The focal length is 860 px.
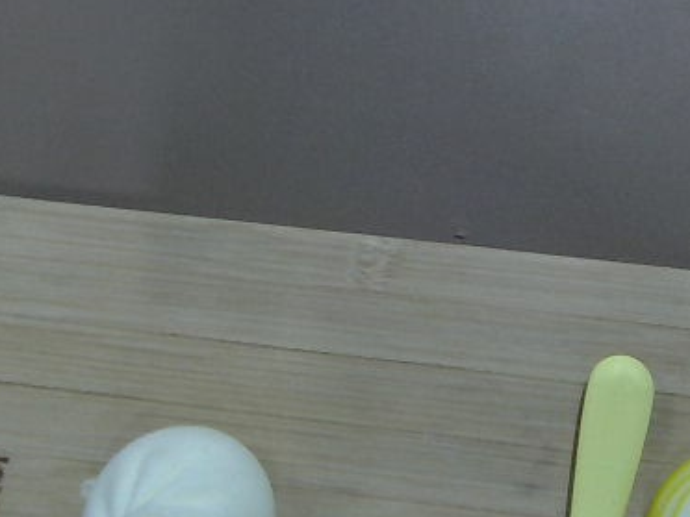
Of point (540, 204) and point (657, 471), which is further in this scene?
point (540, 204)

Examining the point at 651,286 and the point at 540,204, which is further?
the point at 540,204

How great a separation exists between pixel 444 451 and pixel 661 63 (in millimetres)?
163

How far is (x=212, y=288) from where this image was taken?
30.6cm

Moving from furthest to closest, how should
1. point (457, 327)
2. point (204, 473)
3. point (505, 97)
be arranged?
point (505, 97) > point (457, 327) > point (204, 473)

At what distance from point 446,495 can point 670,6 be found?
0.647 ft

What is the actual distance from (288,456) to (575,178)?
0.142 meters

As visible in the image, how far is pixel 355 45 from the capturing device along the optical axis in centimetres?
32.3

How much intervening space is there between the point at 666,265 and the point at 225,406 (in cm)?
16.4

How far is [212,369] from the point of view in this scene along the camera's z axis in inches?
11.98

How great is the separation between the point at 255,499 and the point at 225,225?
93 millimetres

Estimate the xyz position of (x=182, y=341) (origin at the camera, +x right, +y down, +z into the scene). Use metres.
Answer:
(-0.055, 0.028, 0.306)

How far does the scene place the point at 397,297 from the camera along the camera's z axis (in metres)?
0.298

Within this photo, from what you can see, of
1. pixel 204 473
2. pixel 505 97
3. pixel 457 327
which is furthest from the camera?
pixel 505 97

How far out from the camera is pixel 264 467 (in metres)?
0.300

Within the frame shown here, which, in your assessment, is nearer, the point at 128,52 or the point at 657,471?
the point at 657,471

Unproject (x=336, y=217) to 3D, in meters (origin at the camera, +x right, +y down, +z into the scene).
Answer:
(-0.003, -0.015, 0.319)

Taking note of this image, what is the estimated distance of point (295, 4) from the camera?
32.7cm

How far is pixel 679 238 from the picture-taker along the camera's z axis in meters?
0.303

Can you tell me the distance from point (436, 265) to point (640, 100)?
100 millimetres

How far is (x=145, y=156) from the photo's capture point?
0.329 metres

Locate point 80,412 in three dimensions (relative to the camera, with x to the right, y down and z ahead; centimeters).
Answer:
(-8.9, 5.2, 30.9)

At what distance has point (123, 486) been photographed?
274 millimetres
